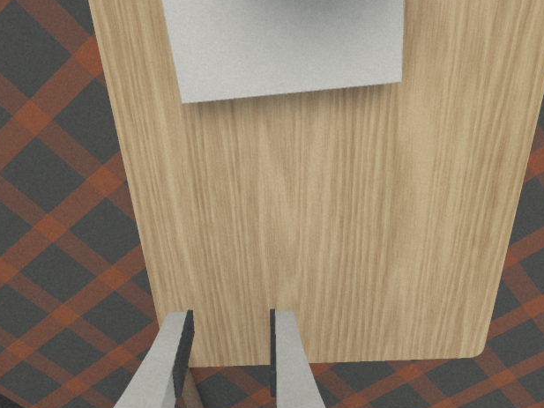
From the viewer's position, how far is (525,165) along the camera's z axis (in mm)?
252

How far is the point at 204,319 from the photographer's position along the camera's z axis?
0.997ft

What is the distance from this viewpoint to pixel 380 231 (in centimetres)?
27.2

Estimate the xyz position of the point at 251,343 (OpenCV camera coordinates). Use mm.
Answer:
(-13, 90, 314)

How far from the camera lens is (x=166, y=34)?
0.220 metres

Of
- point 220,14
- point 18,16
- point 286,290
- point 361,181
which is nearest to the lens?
point 220,14

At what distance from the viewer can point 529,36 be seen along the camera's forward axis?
220mm

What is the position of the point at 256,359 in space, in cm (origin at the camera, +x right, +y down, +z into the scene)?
(-1.0, 10.3, 32.2)

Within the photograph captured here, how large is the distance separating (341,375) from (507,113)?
7.74 inches

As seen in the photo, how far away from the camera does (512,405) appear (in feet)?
1.132

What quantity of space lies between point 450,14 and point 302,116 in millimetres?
79

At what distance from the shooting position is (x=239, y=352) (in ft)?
1.045

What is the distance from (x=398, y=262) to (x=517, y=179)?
0.077 metres

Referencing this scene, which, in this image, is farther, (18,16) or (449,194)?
(449,194)

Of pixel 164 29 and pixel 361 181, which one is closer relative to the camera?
pixel 164 29

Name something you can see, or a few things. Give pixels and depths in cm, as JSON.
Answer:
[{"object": "pen", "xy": [192, 396], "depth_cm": 32.5}, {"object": "block", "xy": [282, 42], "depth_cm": 19.7}]

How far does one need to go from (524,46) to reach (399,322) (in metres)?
0.171

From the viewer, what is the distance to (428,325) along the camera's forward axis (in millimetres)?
307
